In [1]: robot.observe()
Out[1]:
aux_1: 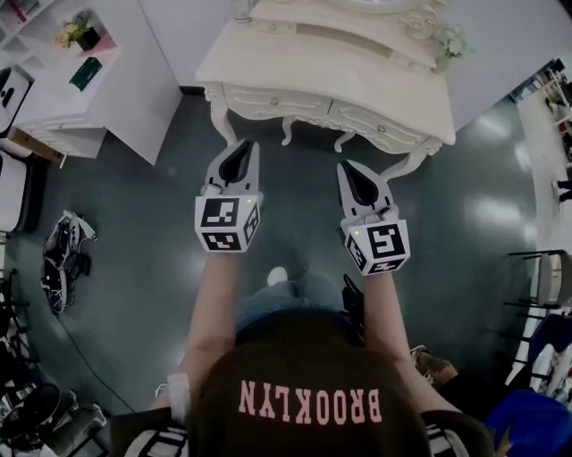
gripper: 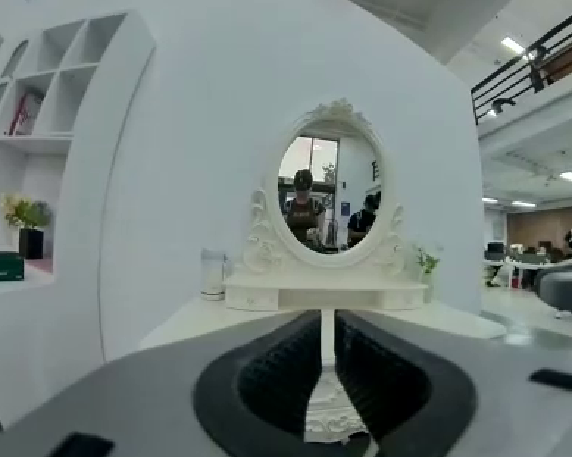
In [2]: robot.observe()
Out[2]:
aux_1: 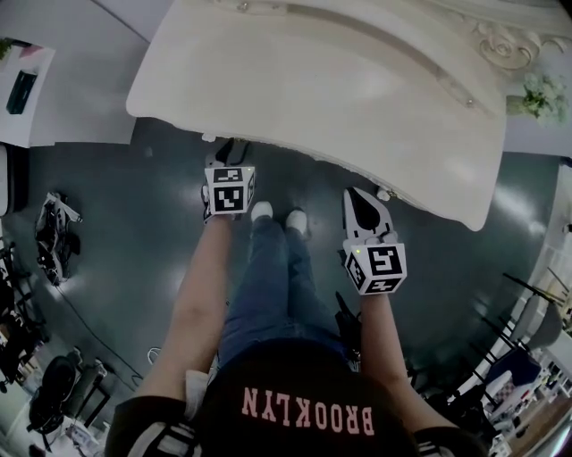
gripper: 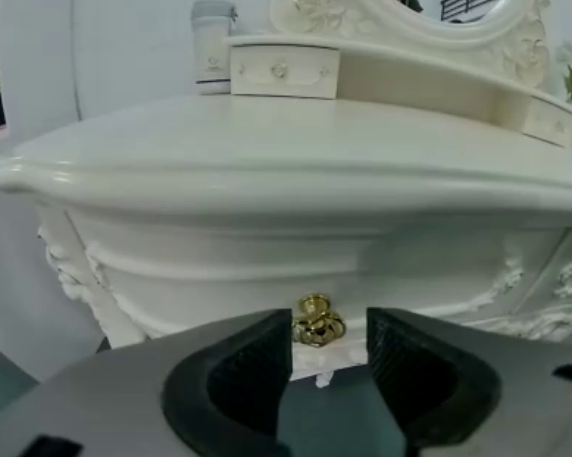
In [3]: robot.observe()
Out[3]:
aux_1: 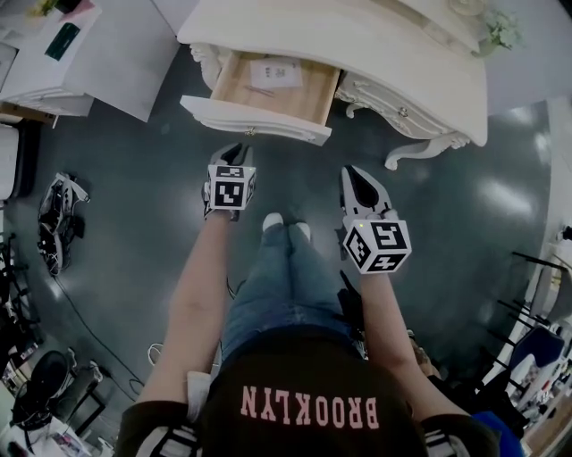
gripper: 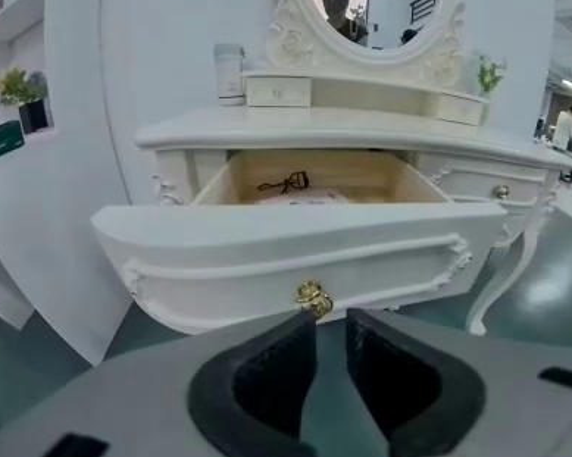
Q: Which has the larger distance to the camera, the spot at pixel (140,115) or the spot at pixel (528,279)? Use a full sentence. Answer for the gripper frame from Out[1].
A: Of the spot at pixel (140,115) and the spot at pixel (528,279), the one sitting further away is the spot at pixel (528,279).
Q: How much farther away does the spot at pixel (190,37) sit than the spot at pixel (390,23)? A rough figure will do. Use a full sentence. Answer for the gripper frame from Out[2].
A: The camera's distance to the spot at pixel (190,37) is greater than its distance to the spot at pixel (390,23) by 4in.
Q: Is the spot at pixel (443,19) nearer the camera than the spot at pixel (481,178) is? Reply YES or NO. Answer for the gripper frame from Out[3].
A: NO
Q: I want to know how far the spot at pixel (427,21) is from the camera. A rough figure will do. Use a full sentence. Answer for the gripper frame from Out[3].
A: From the lens, the spot at pixel (427,21) is about 17in away.
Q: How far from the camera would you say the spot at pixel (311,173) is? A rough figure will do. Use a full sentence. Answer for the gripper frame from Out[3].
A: The spot at pixel (311,173) lies at roughly 17in from the camera.
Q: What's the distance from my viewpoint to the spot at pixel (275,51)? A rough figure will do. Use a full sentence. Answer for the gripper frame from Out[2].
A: By my estimate, the spot at pixel (275,51) is 10in from the camera.
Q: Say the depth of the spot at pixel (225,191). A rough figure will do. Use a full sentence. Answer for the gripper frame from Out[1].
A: The distance from the camera to the spot at pixel (225,191) is 34in.
